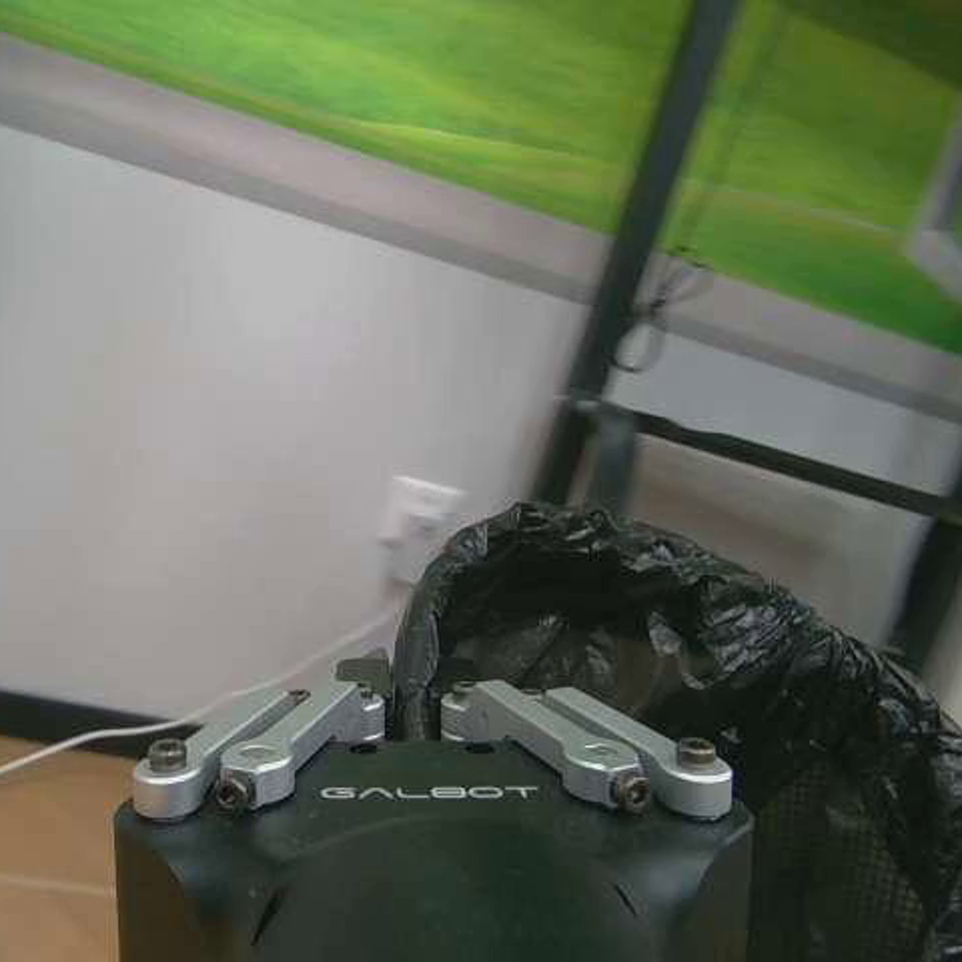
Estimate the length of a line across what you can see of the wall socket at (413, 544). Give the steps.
True size: about 12.5 cm
Edges: (404, 582), (429, 483)
Apparent size = sqrt((429 - 404)^2 + (582 - 483)^2) = 102 px
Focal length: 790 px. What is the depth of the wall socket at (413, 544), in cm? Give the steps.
Depth = focal length * true size / apparent size = 790 * 12.5 / 102 = 96.8 cm
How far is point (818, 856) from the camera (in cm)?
27.4
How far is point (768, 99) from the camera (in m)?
0.923
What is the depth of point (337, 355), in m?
0.919
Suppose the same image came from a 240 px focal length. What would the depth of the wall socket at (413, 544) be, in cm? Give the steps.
Depth = focal length * true size / apparent size = 240 * 12.5 / 102 = 29.4 cm
